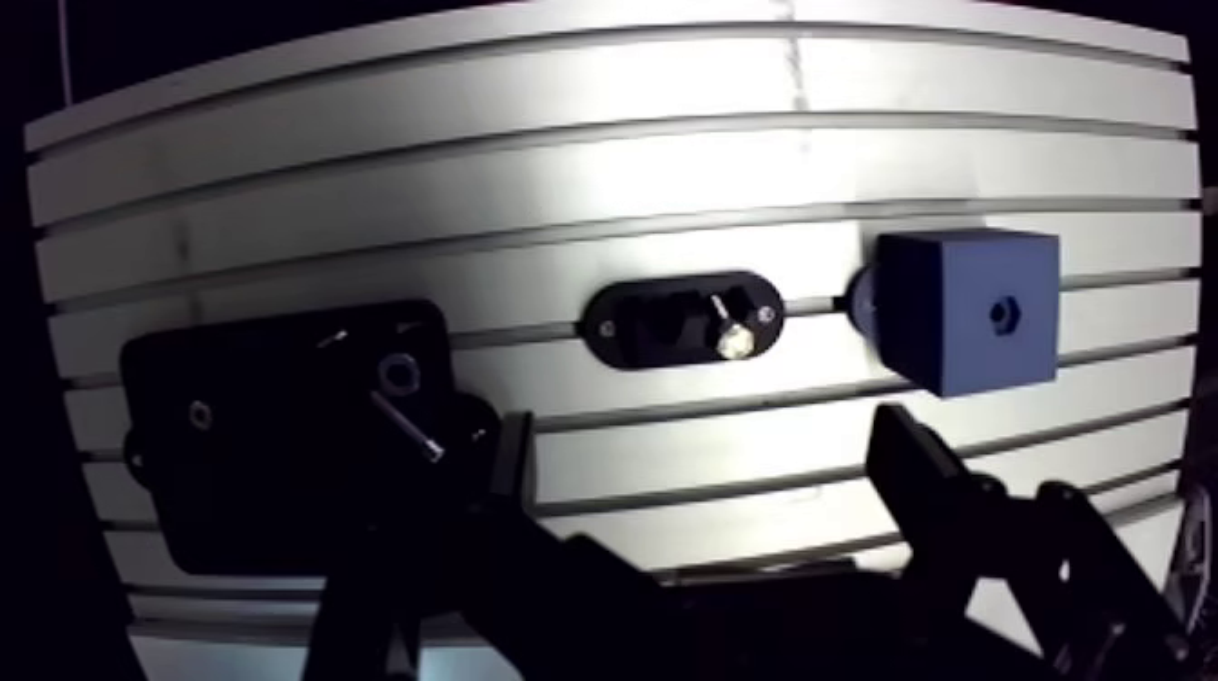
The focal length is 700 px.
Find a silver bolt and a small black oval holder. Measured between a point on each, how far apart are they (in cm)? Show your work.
Silver bolt: at (733, 332), depth ≈ 30.7 cm
Small black oval holder: at (637, 326), depth ≈ 34.0 cm
Offset in the image plane ≈ 4.1 cm
Depth offset = 34.0 − 30.7 = 3.3 cm
Straight-line distance = √(offset in the image plane² + depth offset²) = √(4.1² + 3.3²) = 5.3 cm
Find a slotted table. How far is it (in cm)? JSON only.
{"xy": [542, 162], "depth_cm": 33.9}
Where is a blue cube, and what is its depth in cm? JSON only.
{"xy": [961, 308], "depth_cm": 28.7}
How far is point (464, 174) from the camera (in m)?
0.340
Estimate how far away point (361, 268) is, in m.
0.349
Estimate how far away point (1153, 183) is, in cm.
34.3
